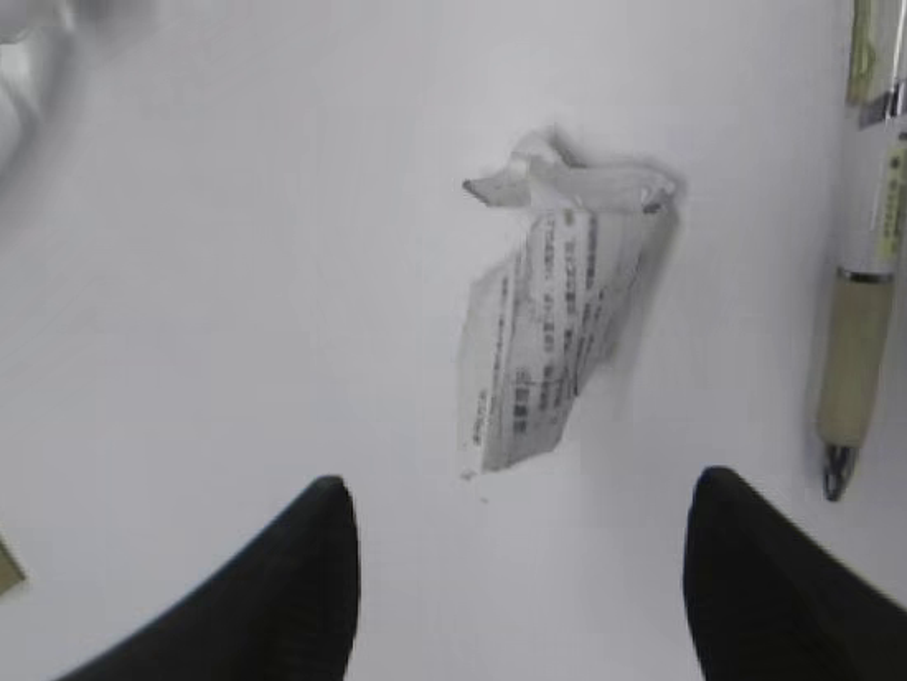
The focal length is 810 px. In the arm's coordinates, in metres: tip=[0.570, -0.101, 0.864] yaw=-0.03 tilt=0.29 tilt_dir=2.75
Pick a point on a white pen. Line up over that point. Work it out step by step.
White pen: pixel (892, 48)
Where the gripper would land: (586, 405)
Gap right in the image ≈ 0.055 m
Gap up in the image ≈ 0.071 m
Image right, in the arm's axes = (cos(yaw), sin(yaw)) = (cos(-0.03), sin(-0.03)) = (1.000, -0.030)
Image up, in the arm's axes = (-sin(yaw), cos(yaw)) = (0.030, 1.000)
Move = gap right × image right + gap up × image up = 0.055 × (1.000, -0.030) + 0.071 × (0.030, 1.000) = (0.057, 0.069) m
Goal = tip + move = (0.570, -0.101) + (0.057, 0.069) = (0.627, -0.032) m
Length of the move = √(0.057² + 0.069²) = 0.089 m
Lined up before the move (within 0.02 m)? 0.089 ≥ 0.02, so no
